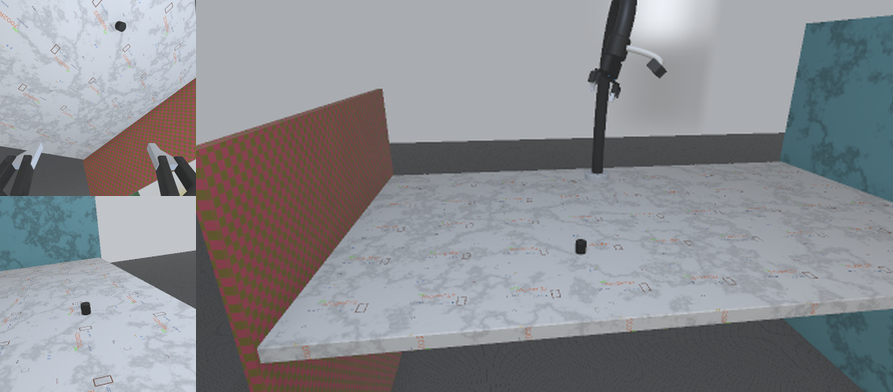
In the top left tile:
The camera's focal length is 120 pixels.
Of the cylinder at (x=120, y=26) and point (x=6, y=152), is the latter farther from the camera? yes
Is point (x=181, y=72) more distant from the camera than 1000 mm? no
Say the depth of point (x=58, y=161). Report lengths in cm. approximately 210.0 cm
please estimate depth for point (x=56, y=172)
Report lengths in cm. approximately 236.2 cm
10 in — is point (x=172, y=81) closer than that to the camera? no
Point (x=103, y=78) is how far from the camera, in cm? approximately 47.5 cm
